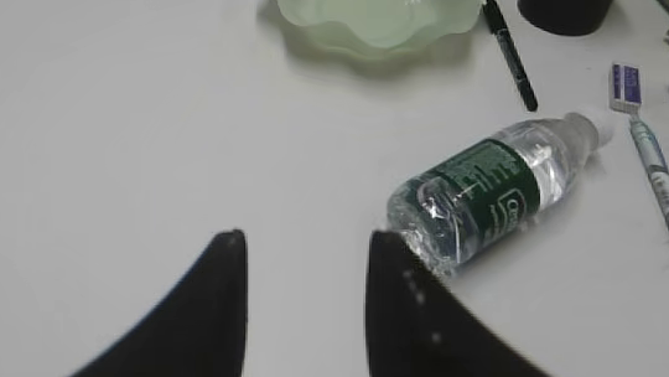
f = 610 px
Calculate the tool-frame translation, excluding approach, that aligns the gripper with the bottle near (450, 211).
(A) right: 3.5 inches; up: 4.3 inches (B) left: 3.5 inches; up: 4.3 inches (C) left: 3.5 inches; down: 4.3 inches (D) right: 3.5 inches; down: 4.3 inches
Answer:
D
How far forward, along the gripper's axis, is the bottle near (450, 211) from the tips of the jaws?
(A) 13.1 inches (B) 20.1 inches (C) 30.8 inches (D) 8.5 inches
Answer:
D
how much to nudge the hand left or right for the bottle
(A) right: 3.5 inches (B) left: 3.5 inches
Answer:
A
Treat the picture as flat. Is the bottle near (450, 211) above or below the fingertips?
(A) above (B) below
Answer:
A
